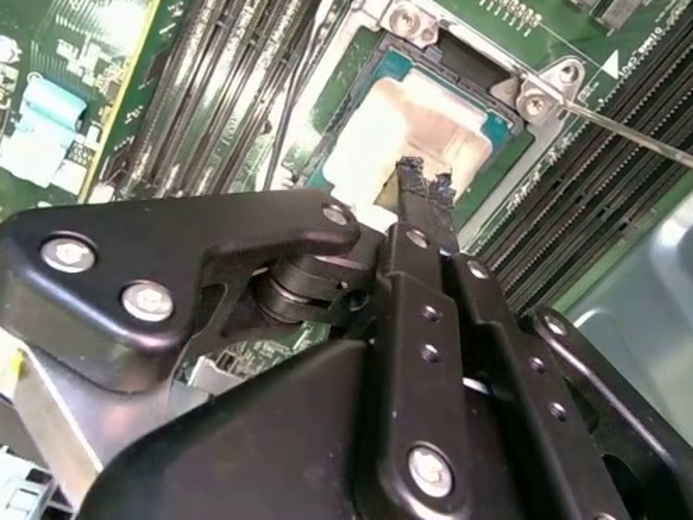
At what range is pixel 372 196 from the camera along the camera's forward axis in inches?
7.10

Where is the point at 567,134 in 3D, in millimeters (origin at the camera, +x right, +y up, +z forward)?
(71, 40, 173)

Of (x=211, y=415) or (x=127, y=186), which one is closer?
(x=211, y=415)

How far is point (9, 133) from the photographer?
182 millimetres

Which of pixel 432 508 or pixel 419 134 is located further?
pixel 419 134

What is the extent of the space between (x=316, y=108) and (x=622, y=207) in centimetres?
10.9

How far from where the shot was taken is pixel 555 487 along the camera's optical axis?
7.0cm

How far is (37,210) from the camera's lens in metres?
0.07

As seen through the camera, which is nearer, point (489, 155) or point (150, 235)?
point (150, 235)

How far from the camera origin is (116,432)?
0.214ft

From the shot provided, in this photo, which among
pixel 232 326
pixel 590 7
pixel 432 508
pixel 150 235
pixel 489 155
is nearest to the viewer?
pixel 432 508

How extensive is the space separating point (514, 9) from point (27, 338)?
14.5 centimetres

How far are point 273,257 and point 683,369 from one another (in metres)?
0.13

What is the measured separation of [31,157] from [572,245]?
0.18 metres

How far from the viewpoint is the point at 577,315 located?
0.21 m

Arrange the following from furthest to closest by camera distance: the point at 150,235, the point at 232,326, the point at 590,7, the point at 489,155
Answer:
the point at 489,155 → the point at 590,7 → the point at 232,326 → the point at 150,235

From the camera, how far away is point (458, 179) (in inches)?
6.91

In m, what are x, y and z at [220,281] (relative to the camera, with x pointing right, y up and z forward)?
(-0.021, -0.004, 0.094)

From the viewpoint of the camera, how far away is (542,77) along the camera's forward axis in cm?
16.3

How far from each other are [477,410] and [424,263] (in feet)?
0.11

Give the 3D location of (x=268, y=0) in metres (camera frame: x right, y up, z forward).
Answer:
(-0.022, 0.073, 0.153)

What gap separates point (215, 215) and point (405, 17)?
0.09 meters

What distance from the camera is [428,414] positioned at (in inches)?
2.74
